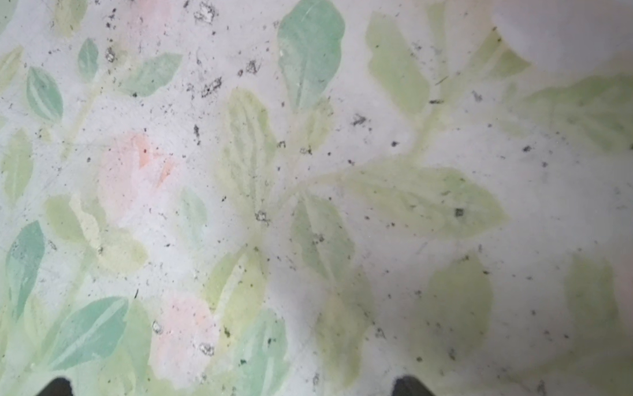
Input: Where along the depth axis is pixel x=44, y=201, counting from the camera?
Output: 18.3 centimeters.
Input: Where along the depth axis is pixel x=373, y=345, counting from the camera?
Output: 16.9 centimeters.
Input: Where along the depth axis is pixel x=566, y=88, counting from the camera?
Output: 17.2 centimeters.
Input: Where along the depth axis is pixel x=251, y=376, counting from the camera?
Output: 17.1 centimeters.
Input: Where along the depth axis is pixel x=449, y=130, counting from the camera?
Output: 17.3 centimeters.
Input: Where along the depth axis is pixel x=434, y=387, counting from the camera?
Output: 16.7 centimeters.
